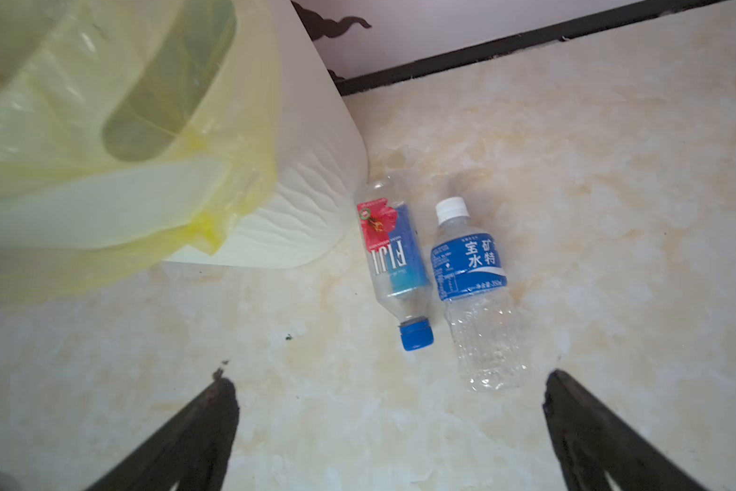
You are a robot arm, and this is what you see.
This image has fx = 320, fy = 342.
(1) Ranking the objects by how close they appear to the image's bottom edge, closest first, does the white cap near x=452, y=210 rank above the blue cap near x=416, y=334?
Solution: no
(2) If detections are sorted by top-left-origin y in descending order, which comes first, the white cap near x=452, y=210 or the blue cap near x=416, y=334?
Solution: the blue cap
